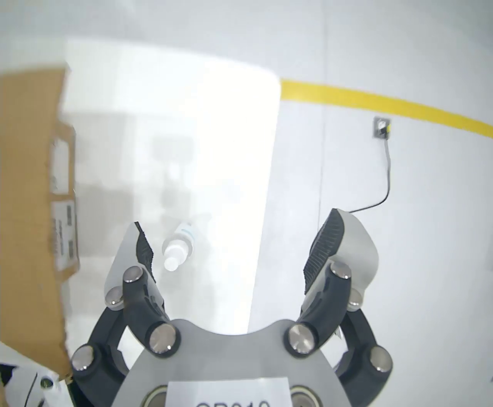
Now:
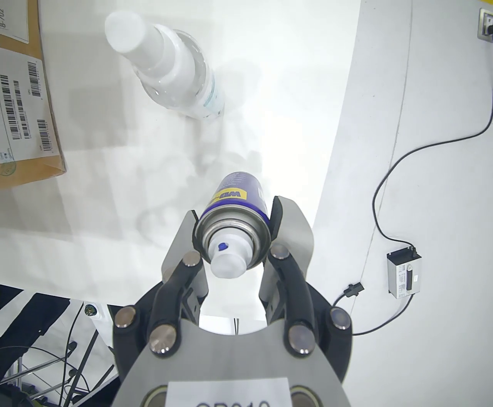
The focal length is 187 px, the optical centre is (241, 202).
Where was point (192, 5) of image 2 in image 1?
[181, 179]
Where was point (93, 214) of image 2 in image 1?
[94, 300]
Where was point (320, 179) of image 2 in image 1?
[254, 268]
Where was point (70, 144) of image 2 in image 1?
[86, 252]
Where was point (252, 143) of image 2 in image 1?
[213, 251]
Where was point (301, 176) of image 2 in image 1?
[243, 267]
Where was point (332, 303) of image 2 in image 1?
hidden
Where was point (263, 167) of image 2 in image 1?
[220, 264]
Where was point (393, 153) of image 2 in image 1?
[320, 217]
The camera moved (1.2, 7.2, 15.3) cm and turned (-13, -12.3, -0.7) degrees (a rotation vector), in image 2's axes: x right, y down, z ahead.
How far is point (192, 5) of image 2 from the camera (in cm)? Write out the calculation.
Same point in image 1: (181, 179)
Lens distortion: too large to triangulate
Depth by eye ≈ 15.6 cm
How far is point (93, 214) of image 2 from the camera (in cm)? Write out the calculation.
Same point in image 1: (94, 300)
Lens distortion: small
With the camera's turn undone = (94, 300) rotated by (13, 12.3, 0.7) degrees = (158, 241)
Parallax in x = 158 - 93 = 65 px
Pixels from centre = 158 - 241 = -83 px
Depth = (focal length · move right - pixels from centre · move ahead) / parallax = (187 · 1.2 - (-83) · 15.3) / 65 = (224.4 - (-1269.9)) / 65 = 1494.3 / 65 = 23.0 cm
